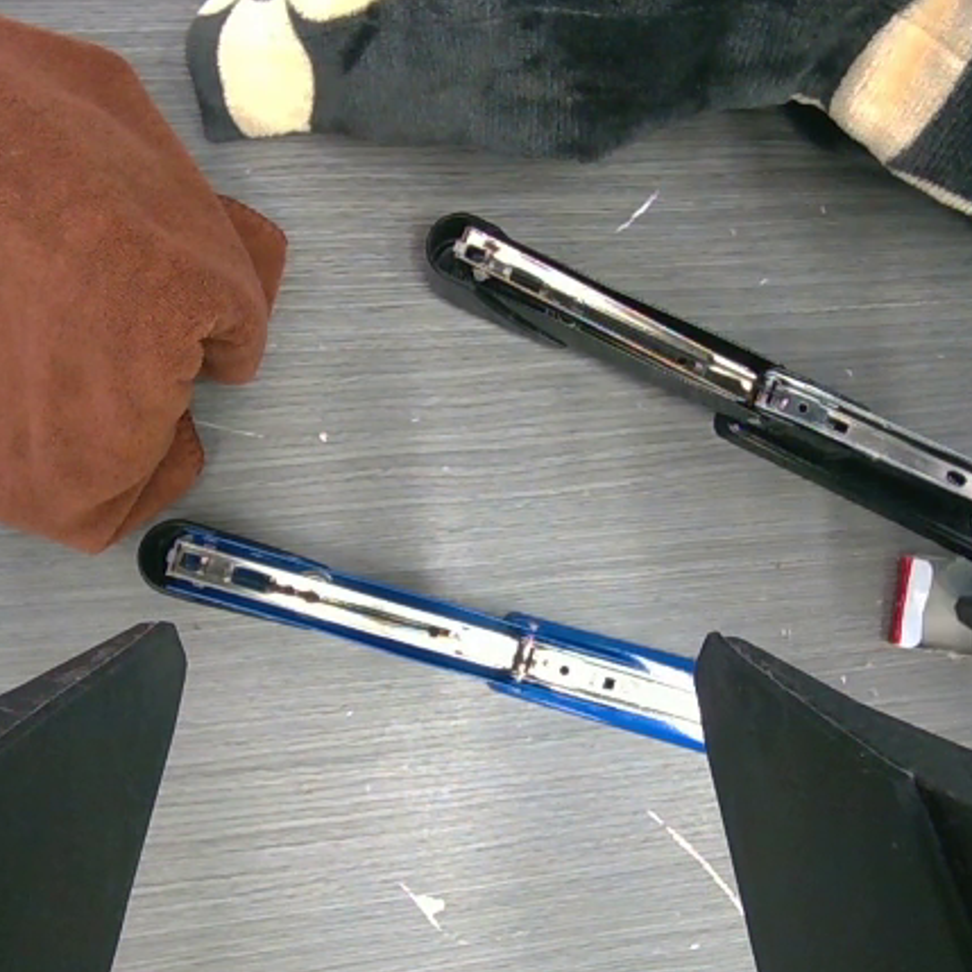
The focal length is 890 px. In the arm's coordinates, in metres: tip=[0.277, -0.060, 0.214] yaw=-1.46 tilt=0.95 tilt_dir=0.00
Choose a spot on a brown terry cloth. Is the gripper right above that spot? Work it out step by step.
Brown terry cloth: at (12, 273)
Spot straight below the gripper: (369, 616)
Error right in the picture ~ -0.109 m
Error up in the picture ~ 0.101 m
Picture right, in the arm's axes = (cos(yaw), sin(yaw)) = (cos(-1.46), sin(-1.46)) = (0.111, -0.994)
Picture up, in the arm's axes = (-sin(yaw), cos(yaw)) = (0.994, 0.111)
Move = error right * picture right + error up * picture up = -0.109 * (0.111, -0.994) + 0.101 * (0.994, 0.111) = (0.088, 0.120) m
Target = tip + move = (0.277, -0.060) + (0.088, 0.120) = (0.365, 0.060) m
Length of the move = sqrt(0.088**2 + 0.120**2) = 0.149 m
Lined up (within 0.02 m)? 0.149 >= 0.02, so no
